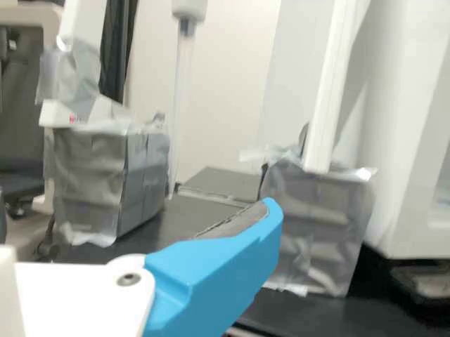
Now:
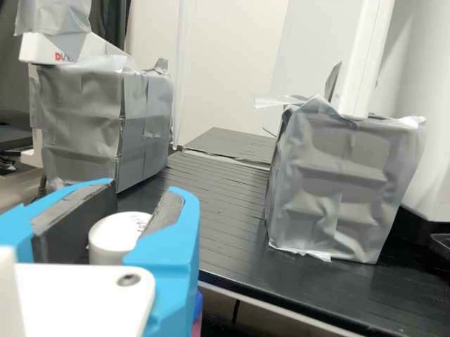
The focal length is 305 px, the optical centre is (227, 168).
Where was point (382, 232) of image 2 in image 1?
[348, 267]
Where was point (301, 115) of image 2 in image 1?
[276, 169]
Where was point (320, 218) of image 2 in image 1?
[296, 257]
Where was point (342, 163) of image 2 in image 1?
[311, 209]
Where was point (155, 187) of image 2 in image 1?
[153, 230]
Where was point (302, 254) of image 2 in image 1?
[281, 290]
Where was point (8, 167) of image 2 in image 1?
[18, 211]
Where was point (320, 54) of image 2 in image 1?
[296, 110]
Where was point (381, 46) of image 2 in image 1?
[335, 116]
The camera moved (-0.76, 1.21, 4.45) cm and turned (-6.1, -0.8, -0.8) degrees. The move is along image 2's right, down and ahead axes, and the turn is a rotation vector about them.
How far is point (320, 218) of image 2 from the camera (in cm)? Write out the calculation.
Match in image 1: (296, 257)
Lens distortion: small
Corrected for the turn = (296, 257) rotated by (6.1, 0.8, 0.8) degrees = (298, 224)
Parallax in x = 298 − 320 = -22 px
Pixels from centre = 298 − 227 = 71 px
Depth = (focal length × move right − pixels from centre × move ahead) ÷ parallax = (305 × (-0.76) − 71 × 4.45) ÷ (-22) = (-231.8 − 315.95) ÷ (-22) = -547.75 ÷ (-22) = 24.9 cm
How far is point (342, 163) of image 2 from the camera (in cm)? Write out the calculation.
Match in image 1: (311, 209)
Lens distortion: small
Corrected for the turn = (311, 209) rotated by (6.1, 0.8, 0.8) degrees = (314, 178)
Parallax in x = 314 − 342 = -28 px
Pixels from centre = 314 − 227 = 87 px
Depth = (focal length × move right − pixels from centre × move ahead) ÷ parallax = (305 × (-0.76) − 87 × 4.45) ÷ (-28) = (-231.8 − 387.15) ÷ (-28) = -618.95 ÷ (-28) = 22.1 cm
